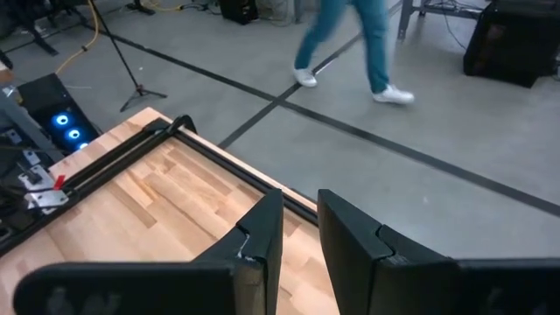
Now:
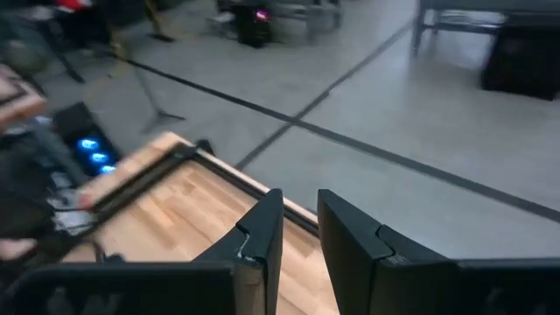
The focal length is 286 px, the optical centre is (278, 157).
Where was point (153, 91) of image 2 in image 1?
[132, 66]
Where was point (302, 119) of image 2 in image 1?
[287, 99]
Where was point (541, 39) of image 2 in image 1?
[523, 26]
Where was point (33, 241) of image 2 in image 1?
[0, 220]
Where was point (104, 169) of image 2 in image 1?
[81, 146]
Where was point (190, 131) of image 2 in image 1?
[171, 108]
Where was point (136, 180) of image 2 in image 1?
[114, 158]
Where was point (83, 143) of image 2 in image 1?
[56, 118]
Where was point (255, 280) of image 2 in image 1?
on the gripper
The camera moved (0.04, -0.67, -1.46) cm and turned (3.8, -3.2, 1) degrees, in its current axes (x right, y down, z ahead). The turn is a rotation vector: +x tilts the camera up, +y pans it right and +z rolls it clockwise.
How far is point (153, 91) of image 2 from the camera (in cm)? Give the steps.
Same point in image 1: (132, 66)
Lens distortion: small
With the camera's turn undone = (132, 66) rotated by (-3.8, 3.2, -1) degrees = (153, 91)
Disparity in x = 153 - 153 = 0 px, too small to triangulate
Depth ~ 324.9 cm
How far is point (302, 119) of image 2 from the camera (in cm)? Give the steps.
Same point in image 1: (287, 99)
Lens distortion: small
With the camera's turn undone = (287, 99) rotated by (-3.8, 3.2, -1) degrees = (302, 118)
Disparity in y = 118 - 119 = -1 px, too small to triangulate
Depth ~ 240.0 cm
